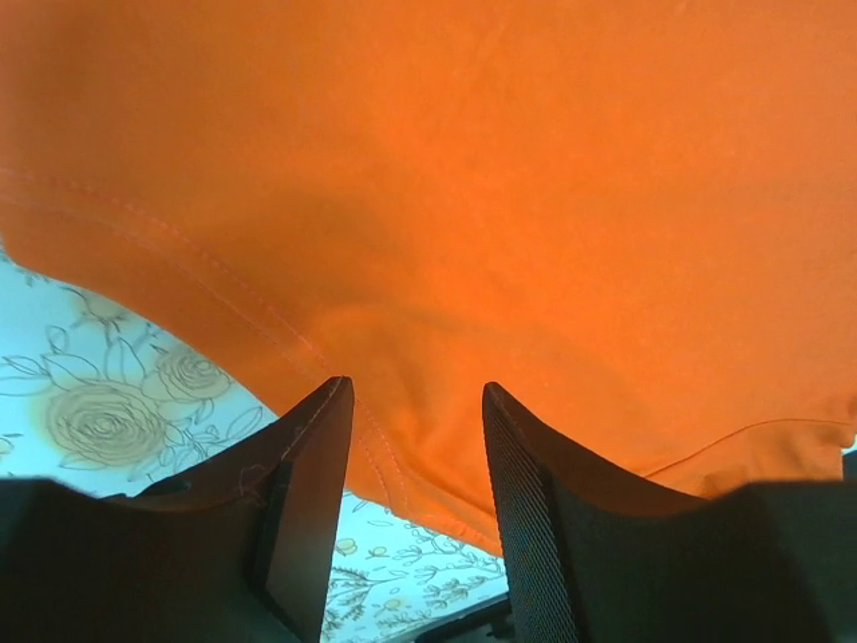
(1) Which side of the fingers is the orange t-shirt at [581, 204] on, and how far over, in inches? Use signs: + is right.
Solution: 2.3
(2) I'd like the distance from the camera to the orange t-shirt. (in inches)
Solution: 7.2
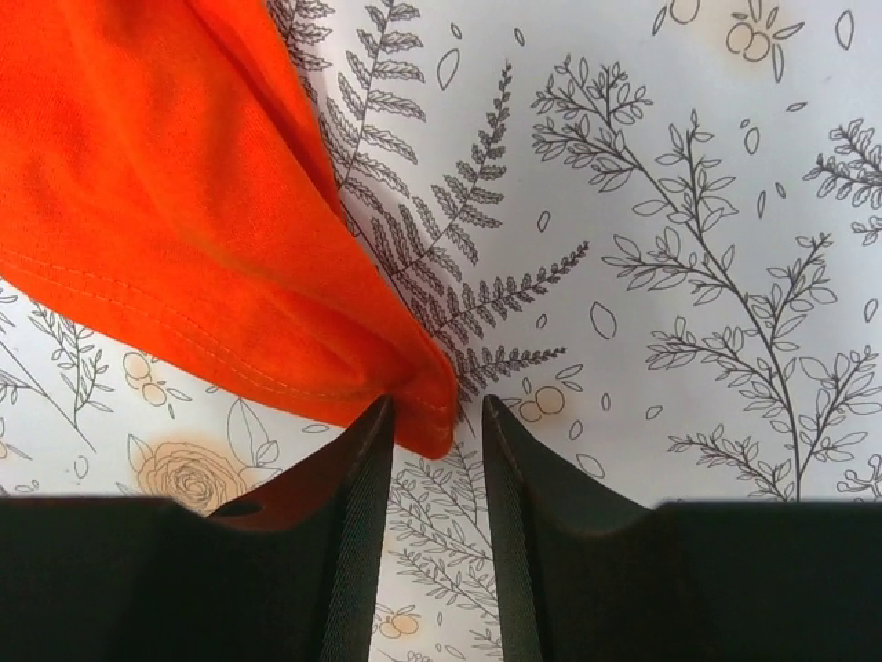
(3) Which side of the fingers is the cloth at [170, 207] on, and how far over, in inches? Positive means right.
Solution: -2.5
(4) I'd like the distance from the camera to the cloth. (in inches)
Solution: 5.1
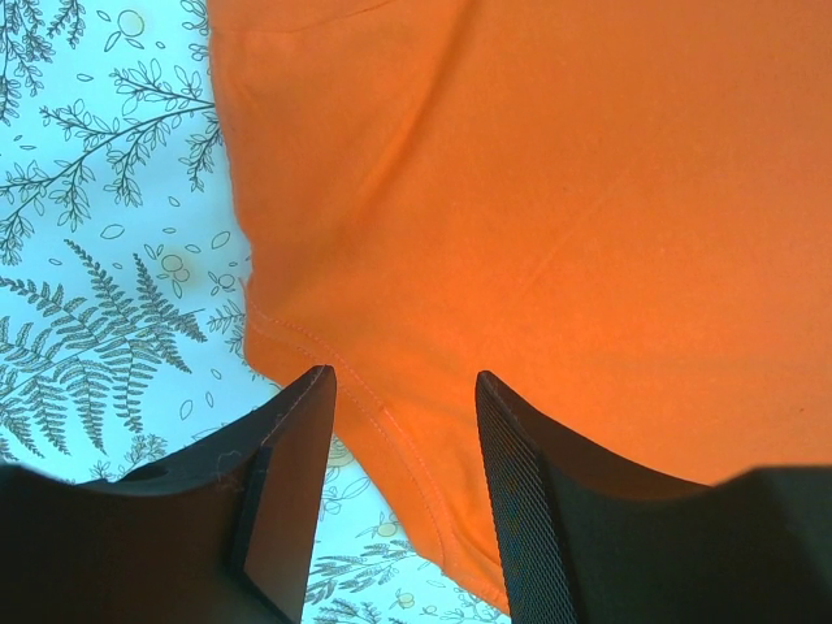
(5) Which side of the fingers is the orange t-shirt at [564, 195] on, and how far over, in inches? Count right as positive.
Solution: 2.9
(6) I'd like the distance from the camera to the orange t-shirt. (in inches)
Solution: 9.1
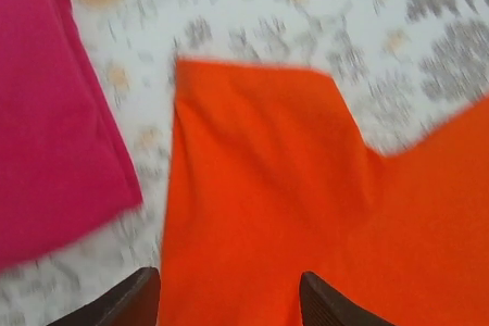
(7) Which side of the fingers is the cloth at [4, 136] on, and how far over, in inches? Use signs: + is right.
Solution: -5.5
(8) I'd like the distance from the camera to the cloth at [4, 136]. (in inches)
Solution: 10.5
